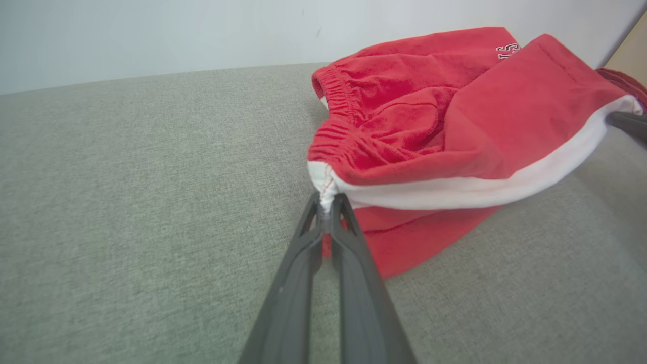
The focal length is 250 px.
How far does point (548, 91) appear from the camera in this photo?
0.713 ft

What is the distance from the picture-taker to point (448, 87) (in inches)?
8.54

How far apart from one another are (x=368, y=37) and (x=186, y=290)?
0.59 metres

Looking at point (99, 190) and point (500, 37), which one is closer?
point (99, 190)

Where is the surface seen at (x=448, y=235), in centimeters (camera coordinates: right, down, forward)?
(8.1, 2.8, 15.9)

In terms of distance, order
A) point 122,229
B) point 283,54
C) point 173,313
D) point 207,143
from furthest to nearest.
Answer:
point 283,54
point 207,143
point 122,229
point 173,313

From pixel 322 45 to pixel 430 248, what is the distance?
498 mm

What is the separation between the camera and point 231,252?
5.24 inches

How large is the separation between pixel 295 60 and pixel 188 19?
20.2 cm

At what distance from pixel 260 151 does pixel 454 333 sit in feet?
0.55

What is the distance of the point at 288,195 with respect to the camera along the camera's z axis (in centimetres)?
16.2

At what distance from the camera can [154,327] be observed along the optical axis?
0.353 ft

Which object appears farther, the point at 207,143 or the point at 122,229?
the point at 207,143

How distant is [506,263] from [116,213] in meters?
0.24

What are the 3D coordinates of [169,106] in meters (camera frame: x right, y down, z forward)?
(-0.142, -0.078, 0.220)

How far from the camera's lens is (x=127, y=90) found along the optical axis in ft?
0.79

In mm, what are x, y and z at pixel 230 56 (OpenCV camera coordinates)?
(-179, -259, 459)

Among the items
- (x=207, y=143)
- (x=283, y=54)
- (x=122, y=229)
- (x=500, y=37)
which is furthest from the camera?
(x=283, y=54)

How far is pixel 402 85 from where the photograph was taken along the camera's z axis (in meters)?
0.22

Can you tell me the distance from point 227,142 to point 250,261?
103 millimetres

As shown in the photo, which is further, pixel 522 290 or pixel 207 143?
pixel 207 143

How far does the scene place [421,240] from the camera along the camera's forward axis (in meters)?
0.15

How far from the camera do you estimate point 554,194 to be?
0.20 m
